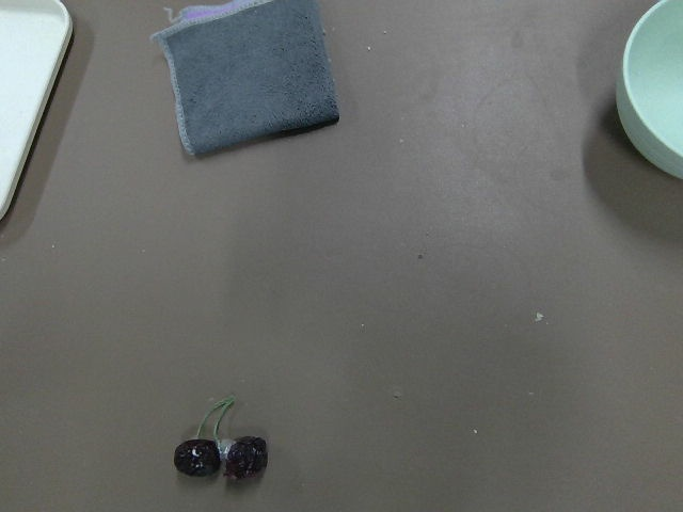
Of pixel (518, 190) and pixel (644, 451), the one with the larger depth is pixel (518, 190).
Pixel (19, 453) lies at roughly 34.1 centimetres from the camera.
Pixel (233, 394) sits 33.4 centimetres from the camera.
